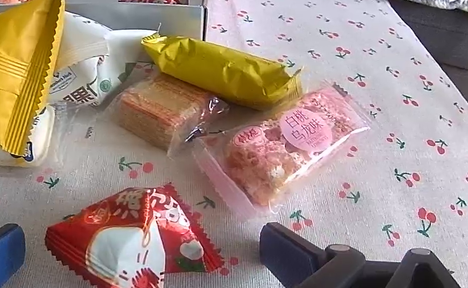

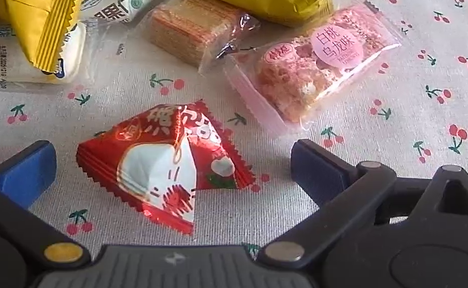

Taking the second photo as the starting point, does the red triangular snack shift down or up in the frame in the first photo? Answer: down
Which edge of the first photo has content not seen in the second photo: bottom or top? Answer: top
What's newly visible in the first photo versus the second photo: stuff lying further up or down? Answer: up
